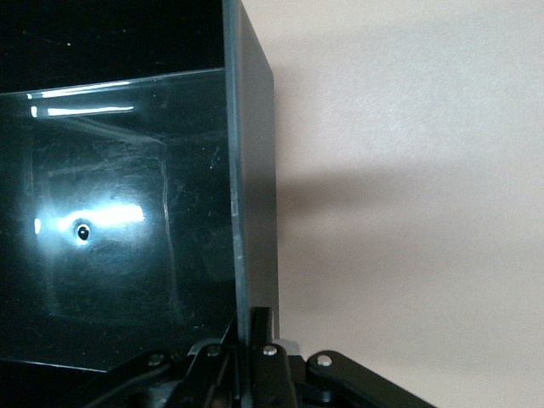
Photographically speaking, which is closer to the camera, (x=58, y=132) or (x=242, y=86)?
(x=242, y=86)

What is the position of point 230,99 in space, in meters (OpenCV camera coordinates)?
(-0.015, -0.035, 0.110)

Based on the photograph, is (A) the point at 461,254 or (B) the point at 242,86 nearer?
(B) the point at 242,86

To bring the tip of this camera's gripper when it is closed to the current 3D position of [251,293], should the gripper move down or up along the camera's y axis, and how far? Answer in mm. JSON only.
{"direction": "up", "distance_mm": 25}

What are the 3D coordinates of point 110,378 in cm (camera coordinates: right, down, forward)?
(-5.1, 5.4, 10.2)

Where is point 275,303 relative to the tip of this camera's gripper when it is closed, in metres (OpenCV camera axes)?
(0.012, -0.002, 0.032)

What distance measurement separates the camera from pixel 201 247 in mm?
235

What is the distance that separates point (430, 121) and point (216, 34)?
15.5 cm

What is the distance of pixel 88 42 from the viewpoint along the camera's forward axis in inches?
7.08

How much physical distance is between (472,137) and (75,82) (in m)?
0.287

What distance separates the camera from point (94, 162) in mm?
250

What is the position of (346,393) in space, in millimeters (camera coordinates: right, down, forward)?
(21, 55, 95)

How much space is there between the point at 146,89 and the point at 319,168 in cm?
13.9

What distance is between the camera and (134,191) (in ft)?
0.797

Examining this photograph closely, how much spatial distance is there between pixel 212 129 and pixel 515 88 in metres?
0.202

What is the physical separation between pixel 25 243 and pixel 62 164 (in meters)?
0.079

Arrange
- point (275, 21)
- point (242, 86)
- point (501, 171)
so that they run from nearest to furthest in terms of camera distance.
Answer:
1. point (242, 86)
2. point (501, 171)
3. point (275, 21)

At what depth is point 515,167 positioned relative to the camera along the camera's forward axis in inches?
8.69

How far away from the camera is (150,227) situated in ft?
0.797

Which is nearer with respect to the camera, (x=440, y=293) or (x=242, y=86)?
(x=242, y=86)

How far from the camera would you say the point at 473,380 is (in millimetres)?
250

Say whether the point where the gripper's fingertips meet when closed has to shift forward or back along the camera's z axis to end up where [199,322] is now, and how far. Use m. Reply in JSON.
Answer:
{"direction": "forward", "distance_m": 0.078}

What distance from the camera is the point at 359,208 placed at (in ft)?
0.825

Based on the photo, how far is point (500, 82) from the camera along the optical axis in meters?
0.215

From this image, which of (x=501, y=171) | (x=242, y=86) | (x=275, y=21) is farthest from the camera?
(x=275, y=21)

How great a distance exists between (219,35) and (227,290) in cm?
16.2

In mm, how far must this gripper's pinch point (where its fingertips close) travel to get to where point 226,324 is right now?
80
